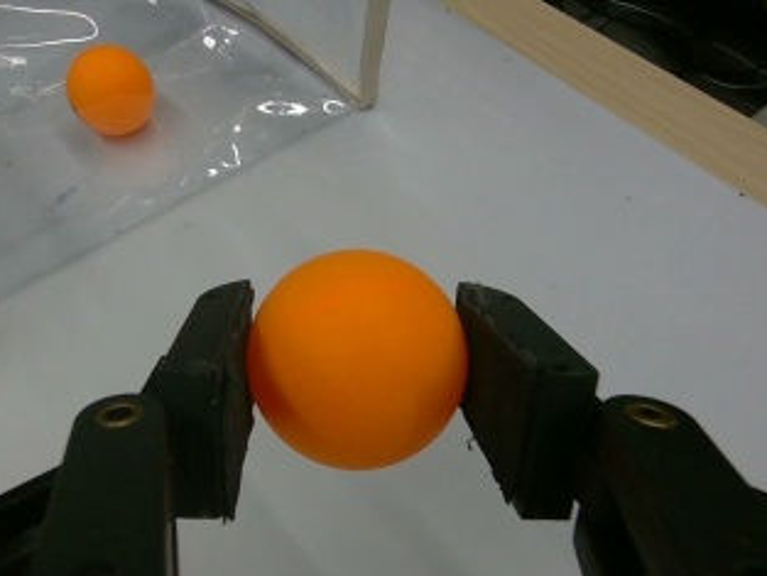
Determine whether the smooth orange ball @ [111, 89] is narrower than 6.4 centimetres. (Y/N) Y.
